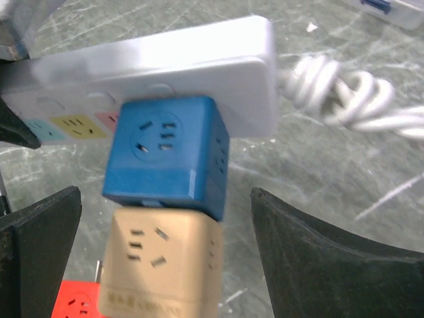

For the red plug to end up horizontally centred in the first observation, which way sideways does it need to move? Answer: right
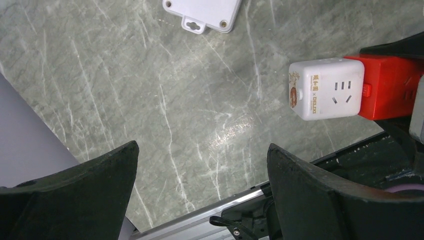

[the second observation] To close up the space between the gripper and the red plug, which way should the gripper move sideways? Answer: right
